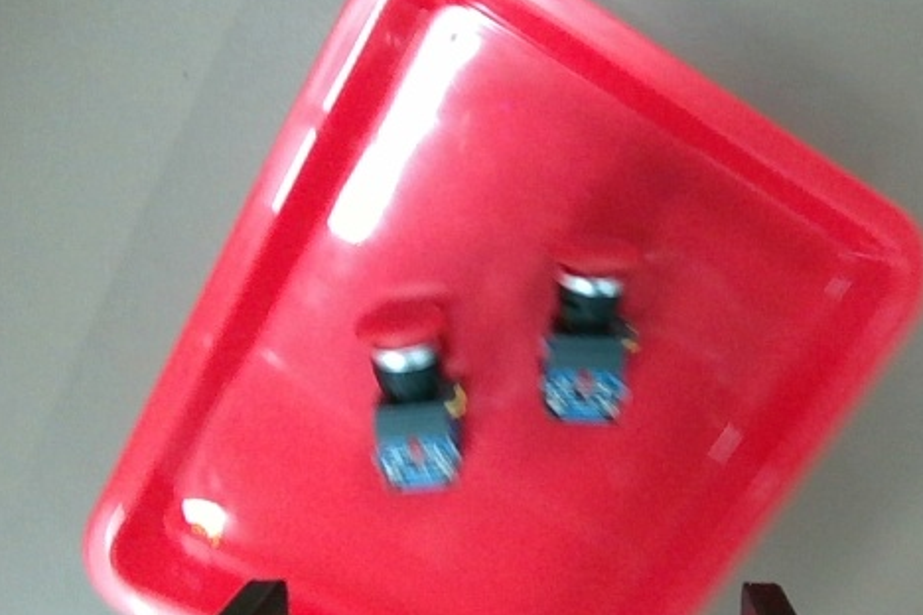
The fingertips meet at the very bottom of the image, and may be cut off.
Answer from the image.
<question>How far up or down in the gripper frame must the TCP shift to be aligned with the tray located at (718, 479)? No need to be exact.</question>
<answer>Down by 4cm.</answer>
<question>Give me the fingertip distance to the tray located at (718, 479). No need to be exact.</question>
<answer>22cm.</answer>
